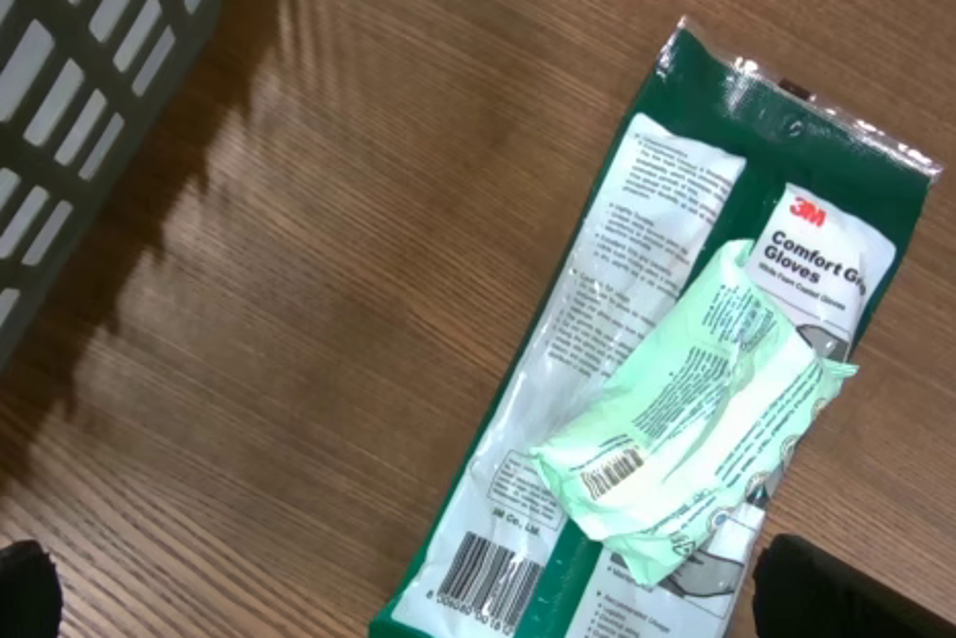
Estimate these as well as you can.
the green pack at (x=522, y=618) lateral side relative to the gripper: Right
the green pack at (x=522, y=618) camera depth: 27.0 centimeters
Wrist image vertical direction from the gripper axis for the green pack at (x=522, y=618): Down
